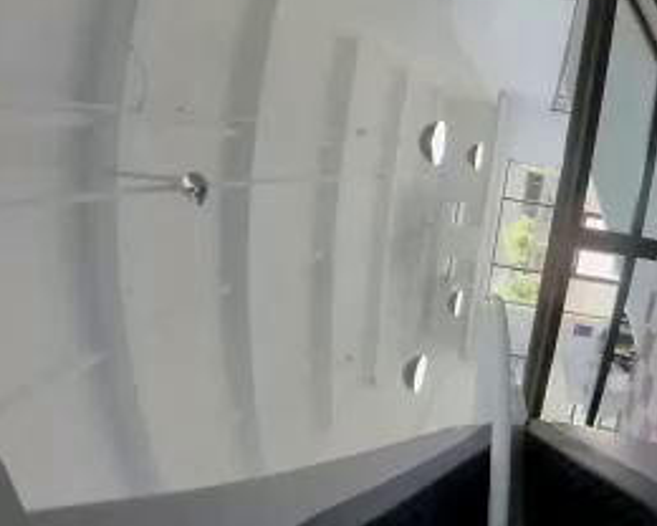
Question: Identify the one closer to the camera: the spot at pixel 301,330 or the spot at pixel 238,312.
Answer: spot at pixel 238,312

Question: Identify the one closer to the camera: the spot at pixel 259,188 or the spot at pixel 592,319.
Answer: spot at pixel 259,188

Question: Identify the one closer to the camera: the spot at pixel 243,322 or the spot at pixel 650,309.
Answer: spot at pixel 650,309

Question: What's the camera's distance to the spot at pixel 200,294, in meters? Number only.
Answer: 3.67

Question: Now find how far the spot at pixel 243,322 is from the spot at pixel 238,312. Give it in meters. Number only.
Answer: 0.11

